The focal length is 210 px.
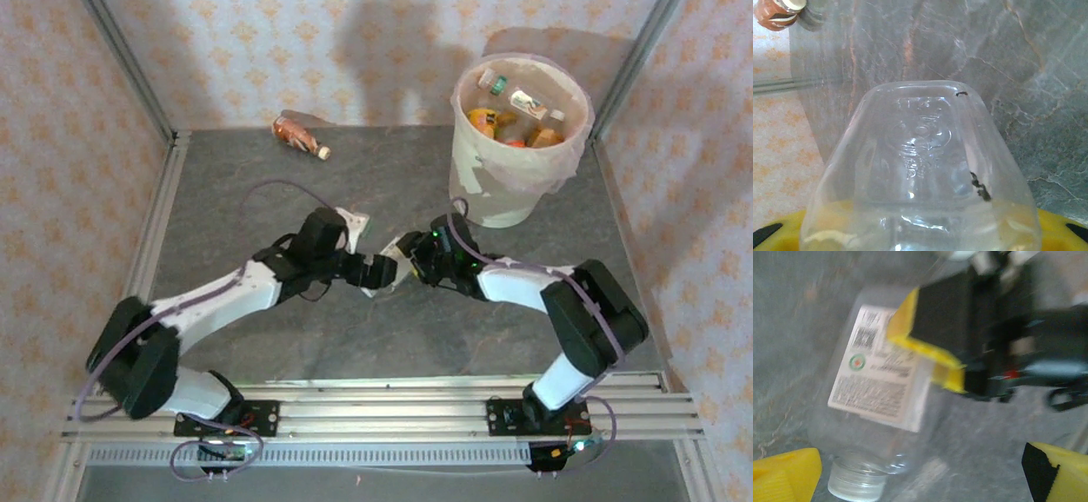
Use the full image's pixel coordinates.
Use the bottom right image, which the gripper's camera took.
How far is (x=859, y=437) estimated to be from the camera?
200 millimetres

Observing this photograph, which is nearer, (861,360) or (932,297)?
(932,297)

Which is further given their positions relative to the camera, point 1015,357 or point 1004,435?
point 1004,435

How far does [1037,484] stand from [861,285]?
0.249 meters

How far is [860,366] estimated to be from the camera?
154 millimetres

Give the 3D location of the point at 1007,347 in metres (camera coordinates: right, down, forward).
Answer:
(0.055, -0.018, 0.127)

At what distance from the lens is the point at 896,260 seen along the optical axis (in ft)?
0.905

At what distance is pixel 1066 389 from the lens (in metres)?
0.139

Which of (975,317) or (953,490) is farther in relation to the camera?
(953,490)

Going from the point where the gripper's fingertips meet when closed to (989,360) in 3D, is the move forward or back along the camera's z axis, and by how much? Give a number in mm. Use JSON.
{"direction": "forward", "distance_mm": 36}

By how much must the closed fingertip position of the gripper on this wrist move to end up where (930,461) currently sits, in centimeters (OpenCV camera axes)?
(1.3, 5.9, 13.3)

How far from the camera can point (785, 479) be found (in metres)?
0.073

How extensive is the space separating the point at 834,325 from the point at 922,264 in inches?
6.49

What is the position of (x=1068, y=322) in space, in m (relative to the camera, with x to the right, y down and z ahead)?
(0.086, -0.031, 0.116)

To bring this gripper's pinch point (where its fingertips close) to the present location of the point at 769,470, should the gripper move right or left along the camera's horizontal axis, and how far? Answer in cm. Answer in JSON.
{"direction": "left", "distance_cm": 5.2}

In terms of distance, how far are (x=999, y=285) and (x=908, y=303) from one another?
0.060 m

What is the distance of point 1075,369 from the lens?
0.120 metres

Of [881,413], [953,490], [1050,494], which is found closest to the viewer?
[1050,494]

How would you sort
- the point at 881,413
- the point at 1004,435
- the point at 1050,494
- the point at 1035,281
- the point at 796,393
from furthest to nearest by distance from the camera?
1. the point at 1004,435
2. the point at 796,393
3. the point at 881,413
4. the point at 1035,281
5. the point at 1050,494

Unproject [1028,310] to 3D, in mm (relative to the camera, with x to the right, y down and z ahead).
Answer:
(59, -36, 110)

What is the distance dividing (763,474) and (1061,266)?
68.6cm

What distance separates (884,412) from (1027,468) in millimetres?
92

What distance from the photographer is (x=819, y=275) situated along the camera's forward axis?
0.728 feet

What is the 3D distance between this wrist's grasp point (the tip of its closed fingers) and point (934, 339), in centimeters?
6.3

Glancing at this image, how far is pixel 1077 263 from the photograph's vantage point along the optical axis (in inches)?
19.41

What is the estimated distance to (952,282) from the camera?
12.9 centimetres

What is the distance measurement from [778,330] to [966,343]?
177 mm
